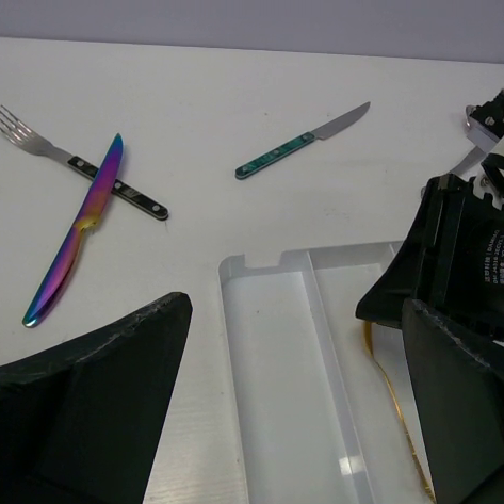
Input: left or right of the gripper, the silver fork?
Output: left
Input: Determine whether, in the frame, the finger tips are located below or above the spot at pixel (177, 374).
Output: Above
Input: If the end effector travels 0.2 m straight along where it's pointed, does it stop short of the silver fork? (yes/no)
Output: Yes
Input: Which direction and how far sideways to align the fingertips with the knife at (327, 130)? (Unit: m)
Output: right by 0.025
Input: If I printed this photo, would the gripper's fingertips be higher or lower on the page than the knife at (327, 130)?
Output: Lower
